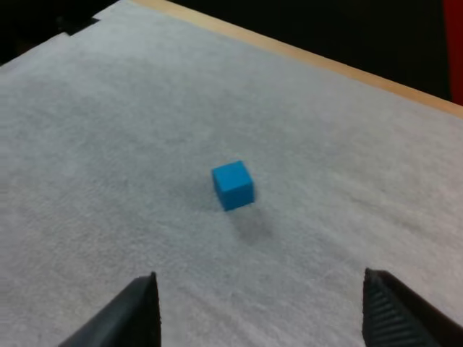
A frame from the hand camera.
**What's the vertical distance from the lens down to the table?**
The camera is at 0.43 m.

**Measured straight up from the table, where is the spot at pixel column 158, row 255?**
Its height is 0.00 m.

